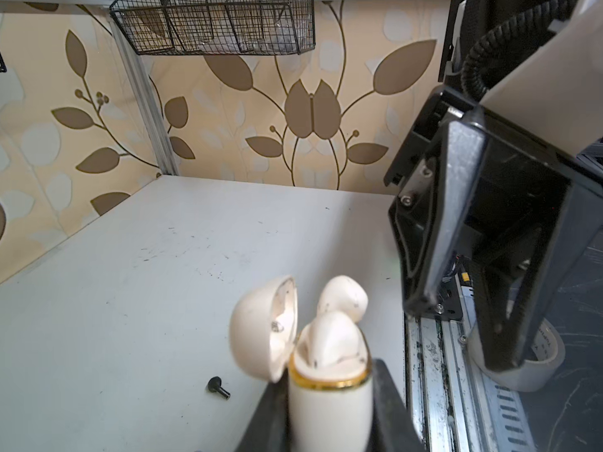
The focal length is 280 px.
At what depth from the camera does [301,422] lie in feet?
0.218

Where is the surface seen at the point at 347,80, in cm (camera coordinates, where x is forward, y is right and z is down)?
(64.9, 11.2, -32.5)

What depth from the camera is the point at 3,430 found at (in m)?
0.364

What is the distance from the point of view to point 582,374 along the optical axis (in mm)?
320

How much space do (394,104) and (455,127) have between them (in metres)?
0.598

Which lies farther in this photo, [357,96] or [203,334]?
[357,96]

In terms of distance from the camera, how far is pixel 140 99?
811 millimetres

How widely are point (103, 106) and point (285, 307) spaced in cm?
85.4

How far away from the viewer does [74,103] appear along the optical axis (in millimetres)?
672

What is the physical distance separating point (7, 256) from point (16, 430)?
14.43 inches

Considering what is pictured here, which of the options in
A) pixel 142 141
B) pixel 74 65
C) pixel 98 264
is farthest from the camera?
pixel 142 141

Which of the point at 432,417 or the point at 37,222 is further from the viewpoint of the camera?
the point at 37,222

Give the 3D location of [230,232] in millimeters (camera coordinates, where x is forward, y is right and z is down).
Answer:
(627, -149, 12)

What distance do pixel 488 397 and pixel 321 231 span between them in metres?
0.382

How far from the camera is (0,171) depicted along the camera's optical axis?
1.878ft

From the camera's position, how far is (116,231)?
0.668 m

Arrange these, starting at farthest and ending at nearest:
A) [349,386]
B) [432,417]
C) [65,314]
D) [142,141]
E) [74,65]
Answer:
1. [142,141]
2. [74,65]
3. [65,314]
4. [432,417]
5. [349,386]

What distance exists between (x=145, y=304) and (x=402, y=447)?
0.515m

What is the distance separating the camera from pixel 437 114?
0.449 feet

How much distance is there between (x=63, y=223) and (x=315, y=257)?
56.9cm

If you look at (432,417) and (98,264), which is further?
(98,264)

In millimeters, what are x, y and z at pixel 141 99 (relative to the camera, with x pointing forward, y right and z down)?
(811, -433, -328)

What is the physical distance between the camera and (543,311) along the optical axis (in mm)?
93
